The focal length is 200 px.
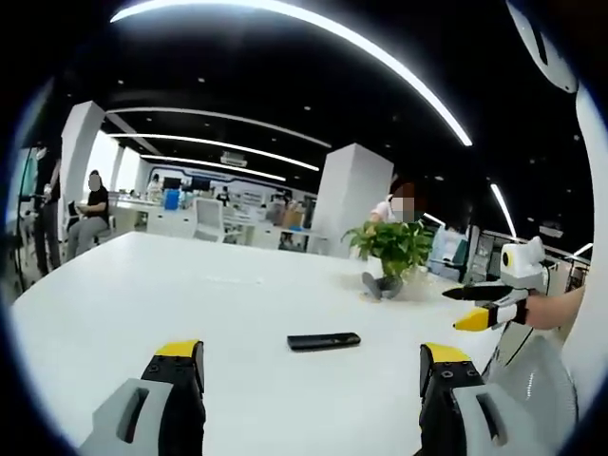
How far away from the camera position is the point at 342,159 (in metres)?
3.323

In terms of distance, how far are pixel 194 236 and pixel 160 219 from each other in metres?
0.687

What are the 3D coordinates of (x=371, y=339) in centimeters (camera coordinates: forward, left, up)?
(40.0, -12.7, -21.2)

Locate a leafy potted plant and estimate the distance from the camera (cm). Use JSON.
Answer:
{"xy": [390, 247], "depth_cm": 74.4}

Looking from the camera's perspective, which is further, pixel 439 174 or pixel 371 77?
pixel 439 174

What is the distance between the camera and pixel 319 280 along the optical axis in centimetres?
77.8

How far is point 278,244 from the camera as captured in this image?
2.889 meters

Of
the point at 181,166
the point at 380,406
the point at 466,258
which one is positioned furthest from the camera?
the point at 181,166

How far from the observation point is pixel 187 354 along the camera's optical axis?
0.077 m

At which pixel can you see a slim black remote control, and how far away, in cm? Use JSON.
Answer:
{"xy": [324, 340], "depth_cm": 34.9}

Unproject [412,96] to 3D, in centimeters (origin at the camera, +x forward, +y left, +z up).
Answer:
(164.9, -113.2, 171.1)

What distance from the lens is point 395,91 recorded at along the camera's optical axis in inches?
65.79

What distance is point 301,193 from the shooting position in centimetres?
467.0

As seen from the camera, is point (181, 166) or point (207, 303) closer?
point (207, 303)

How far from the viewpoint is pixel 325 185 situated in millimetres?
3690

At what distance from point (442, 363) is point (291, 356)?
28.2 cm

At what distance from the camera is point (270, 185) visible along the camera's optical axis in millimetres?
4523

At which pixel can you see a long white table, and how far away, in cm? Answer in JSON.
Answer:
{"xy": [190, 285], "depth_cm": 45.6}

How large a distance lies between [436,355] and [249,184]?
15.782 ft

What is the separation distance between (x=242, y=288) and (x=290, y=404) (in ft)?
1.288
